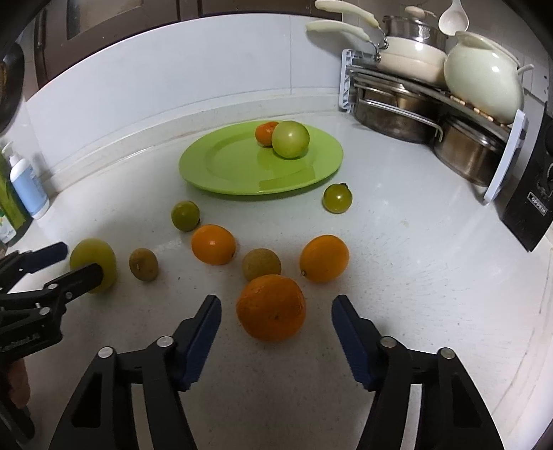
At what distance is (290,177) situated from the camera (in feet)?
0.78

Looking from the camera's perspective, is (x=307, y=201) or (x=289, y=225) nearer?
(x=289, y=225)

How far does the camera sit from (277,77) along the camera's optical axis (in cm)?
40.1

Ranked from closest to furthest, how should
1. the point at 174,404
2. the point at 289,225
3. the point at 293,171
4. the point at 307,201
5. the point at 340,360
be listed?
the point at 174,404 < the point at 340,360 < the point at 289,225 < the point at 307,201 < the point at 293,171

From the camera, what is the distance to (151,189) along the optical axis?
10.33 inches

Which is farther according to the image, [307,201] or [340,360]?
[307,201]

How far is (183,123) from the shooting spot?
1.244 ft

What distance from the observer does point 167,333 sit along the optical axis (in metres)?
0.13

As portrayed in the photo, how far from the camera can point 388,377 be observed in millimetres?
50

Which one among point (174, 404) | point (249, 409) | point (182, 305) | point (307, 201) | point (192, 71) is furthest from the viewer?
point (192, 71)

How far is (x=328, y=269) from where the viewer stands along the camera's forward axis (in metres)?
0.14

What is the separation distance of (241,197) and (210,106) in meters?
0.28

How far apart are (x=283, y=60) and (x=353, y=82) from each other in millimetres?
169

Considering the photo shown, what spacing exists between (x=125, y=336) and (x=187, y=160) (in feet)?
0.75

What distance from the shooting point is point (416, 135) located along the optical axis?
1.152ft

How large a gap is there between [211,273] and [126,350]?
0.317ft

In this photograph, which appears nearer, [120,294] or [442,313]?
[442,313]

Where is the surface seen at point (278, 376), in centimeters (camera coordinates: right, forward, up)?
(0.1, 11.1, -9.2)

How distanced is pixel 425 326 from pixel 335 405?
0.09m

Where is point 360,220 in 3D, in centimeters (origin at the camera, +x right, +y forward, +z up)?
(8.4, 20.7, 0.6)

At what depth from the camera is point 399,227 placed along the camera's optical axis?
199 millimetres

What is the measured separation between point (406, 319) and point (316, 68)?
51.6cm

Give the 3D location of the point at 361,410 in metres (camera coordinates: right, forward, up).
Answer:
(0.052, 0.089, -0.111)
